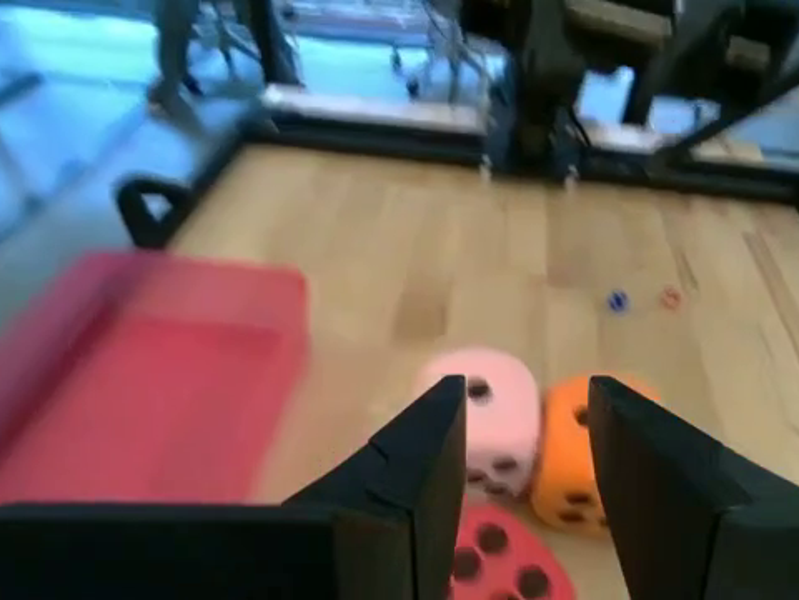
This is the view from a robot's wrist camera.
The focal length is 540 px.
Question: To land on the red die at (506, 567), should the pink die at (503, 389) move up or down on screen?
Answer: down

Question: Does pushing the gripper 40 cm ahead make its fingertips overshoot the pink die at (503, 389)? (Y/N)
Answer: Y

